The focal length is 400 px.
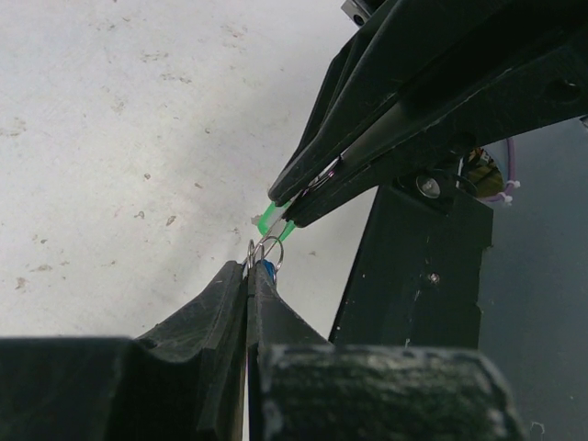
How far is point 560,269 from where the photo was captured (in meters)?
0.474

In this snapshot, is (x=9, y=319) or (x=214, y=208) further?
(x=214, y=208)

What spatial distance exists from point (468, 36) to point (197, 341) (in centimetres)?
11.3

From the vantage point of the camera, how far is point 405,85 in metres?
0.137

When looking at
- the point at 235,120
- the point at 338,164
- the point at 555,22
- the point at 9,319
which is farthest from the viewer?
the point at 235,120

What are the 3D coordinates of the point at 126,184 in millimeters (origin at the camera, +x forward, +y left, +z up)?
(313, 137, 30)

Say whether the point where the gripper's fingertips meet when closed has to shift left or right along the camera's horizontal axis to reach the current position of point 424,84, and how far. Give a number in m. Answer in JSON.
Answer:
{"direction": "right", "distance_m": 0.061}

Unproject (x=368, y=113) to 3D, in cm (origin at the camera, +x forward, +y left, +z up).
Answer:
(14.5, -2.6, 3.8)

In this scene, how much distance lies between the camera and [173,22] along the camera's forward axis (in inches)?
16.58

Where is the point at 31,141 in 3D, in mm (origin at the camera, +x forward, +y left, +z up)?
(297, 208, 63)

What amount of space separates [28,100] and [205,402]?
1.150 feet

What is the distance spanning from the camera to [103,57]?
0.363 metres

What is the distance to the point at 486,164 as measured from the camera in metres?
0.521

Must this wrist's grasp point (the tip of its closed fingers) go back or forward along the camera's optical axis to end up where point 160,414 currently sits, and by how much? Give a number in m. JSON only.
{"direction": "back", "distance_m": 0.101}

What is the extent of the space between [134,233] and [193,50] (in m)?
0.222

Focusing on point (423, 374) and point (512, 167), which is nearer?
point (423, 374)

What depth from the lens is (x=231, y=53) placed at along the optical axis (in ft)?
1.420

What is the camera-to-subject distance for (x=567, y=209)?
53.7cm

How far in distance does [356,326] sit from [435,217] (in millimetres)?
166

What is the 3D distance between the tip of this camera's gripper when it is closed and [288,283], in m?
0.185

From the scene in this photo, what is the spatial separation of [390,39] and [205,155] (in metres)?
0.255

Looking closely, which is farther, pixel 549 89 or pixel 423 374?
pixel 549 89

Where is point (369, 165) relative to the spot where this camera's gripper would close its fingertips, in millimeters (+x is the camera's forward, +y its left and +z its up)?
(7, -47, 40)

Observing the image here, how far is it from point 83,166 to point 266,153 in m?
0.165

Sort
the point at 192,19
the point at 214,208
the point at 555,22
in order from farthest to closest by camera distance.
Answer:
the point at 192,19, the point at 214,208, the point at 555,22

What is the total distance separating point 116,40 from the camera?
37.9cm

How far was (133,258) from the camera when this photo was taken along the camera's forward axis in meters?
0.287
